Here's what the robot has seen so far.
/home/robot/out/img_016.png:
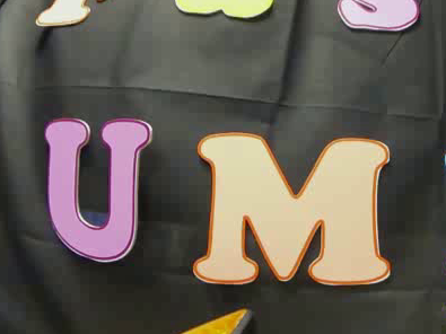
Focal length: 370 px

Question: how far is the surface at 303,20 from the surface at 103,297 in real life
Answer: I'd say 85.6 cm.

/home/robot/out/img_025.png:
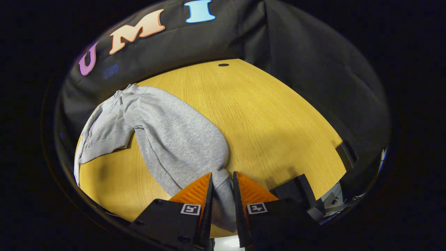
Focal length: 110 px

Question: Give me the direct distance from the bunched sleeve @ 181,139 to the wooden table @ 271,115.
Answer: ~19.7 cm

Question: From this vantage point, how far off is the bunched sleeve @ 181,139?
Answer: 19.4 cm from the camera.

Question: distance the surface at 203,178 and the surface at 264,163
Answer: Around 9.8 cm.

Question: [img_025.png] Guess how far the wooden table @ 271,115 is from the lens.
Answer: Approximately 23.4 cm.

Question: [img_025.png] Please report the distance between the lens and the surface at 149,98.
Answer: Estimated at 28.1 cm.

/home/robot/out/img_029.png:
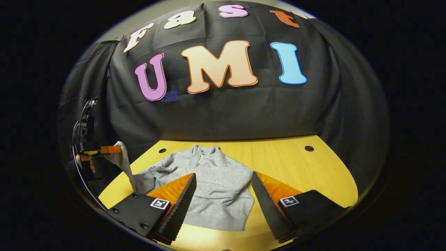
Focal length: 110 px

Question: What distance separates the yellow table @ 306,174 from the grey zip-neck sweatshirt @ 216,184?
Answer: approx 35.9 cm

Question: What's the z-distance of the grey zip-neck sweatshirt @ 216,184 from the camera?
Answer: Looks like 31.6 cm.

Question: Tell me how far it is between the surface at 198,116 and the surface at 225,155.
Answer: Estimated: 30.5 cm.

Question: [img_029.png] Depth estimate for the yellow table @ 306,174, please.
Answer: Roughly 32.4 cm.

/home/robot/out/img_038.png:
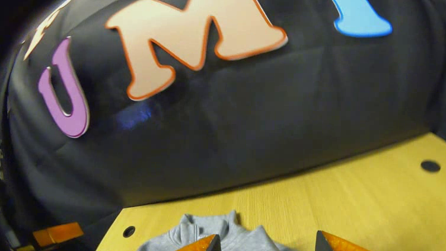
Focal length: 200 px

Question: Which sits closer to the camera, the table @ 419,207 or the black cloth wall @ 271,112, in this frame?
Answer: The table, by the look of it.

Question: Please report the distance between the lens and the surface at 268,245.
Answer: Estimated at 23.9 cm.

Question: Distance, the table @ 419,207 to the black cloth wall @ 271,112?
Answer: About 38.9 cm.

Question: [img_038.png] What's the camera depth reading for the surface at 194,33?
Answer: 38.0 cm, roughly.

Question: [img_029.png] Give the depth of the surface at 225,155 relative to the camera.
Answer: The surface at 225,155 sits about 52.3 cm away.

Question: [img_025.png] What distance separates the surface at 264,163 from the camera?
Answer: About 16.2 cm from the camera.

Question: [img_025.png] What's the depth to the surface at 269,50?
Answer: Roughly 63.2 cm from the viewpoint.

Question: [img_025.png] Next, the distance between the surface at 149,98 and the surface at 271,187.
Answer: They're about 39.0 cm apart.

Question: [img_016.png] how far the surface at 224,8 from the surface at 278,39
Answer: roughly 17.2 cm

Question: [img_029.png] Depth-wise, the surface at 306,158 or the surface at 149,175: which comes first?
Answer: That's the surface at 149,175.

